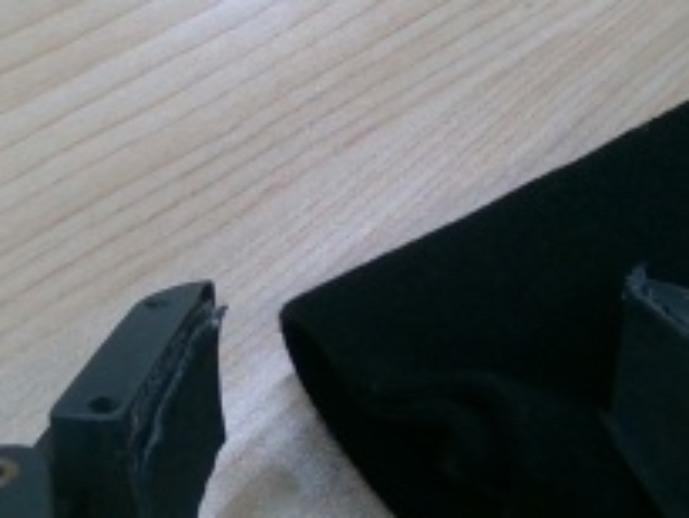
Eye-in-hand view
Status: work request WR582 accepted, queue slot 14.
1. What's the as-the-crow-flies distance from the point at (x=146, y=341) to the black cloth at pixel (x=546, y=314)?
5.5 centimetres.
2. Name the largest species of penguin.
The emperor penguin
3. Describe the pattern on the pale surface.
Wood grain with diagonal lines
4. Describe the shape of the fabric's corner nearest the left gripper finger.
It is a folded corner with a slightly rounded tip.
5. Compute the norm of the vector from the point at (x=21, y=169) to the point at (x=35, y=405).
5.4 centimetres.
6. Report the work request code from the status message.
The work request code is WR582.
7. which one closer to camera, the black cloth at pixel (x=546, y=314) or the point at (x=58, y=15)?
The black cloth at pixel (x=546, y=314).
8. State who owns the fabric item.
Can't tell from the photo
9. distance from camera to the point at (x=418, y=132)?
16.8 centimetres.
